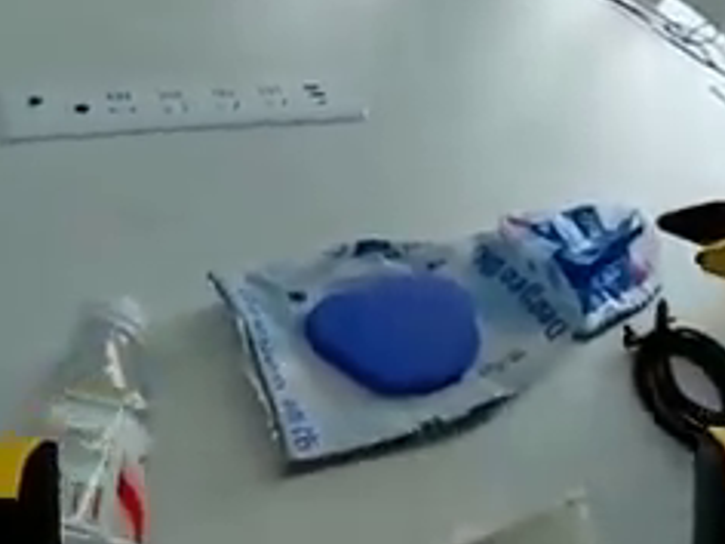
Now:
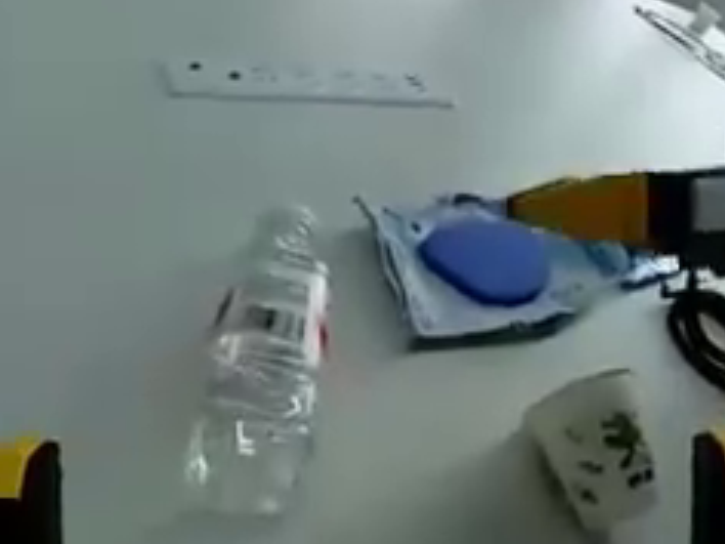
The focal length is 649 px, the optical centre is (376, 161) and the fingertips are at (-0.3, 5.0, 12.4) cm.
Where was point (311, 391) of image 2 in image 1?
out of view
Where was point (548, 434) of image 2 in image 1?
out of view
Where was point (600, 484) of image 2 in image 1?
out of view
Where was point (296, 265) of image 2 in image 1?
[98, 405]
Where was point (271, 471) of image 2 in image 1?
out of view
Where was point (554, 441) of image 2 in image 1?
out of view
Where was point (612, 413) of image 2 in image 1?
out of view
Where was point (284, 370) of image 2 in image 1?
out of view
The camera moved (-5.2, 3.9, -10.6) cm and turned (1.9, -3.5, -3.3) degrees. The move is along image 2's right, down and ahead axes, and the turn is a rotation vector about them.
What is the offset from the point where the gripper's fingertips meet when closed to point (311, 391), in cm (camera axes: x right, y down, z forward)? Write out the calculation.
Same point in image 1: out of view, so can't triangulate
Estimated depth ~ 28.2 cm
Right of the camera ~ -2.9 cm
Down from the camera ~ 10.5 cm
Offset = (right, down, depth) - fingertips = (-2.9, 10.5, 28.2) - (-0.3, 5.0, 12.4) = (-2.6, 5.5, 15.8) cm
Would closing now pinch that exact spot? no
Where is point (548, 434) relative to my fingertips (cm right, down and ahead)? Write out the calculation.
Same point in image 1: out of view, so can't triangulate
Estimated depth ~ 32.8 cm
Right of the camera ~ 9.5 cm
Down from the camera ~ 15.1 cm
Offset = (right, down, depth) - fingertips = (9.5, 15.1, 32.8) - (-0.3, 5.0, 12.4) = (9.8, 10.1, 20.4) cm
Would closing now pinch that exact spot? no
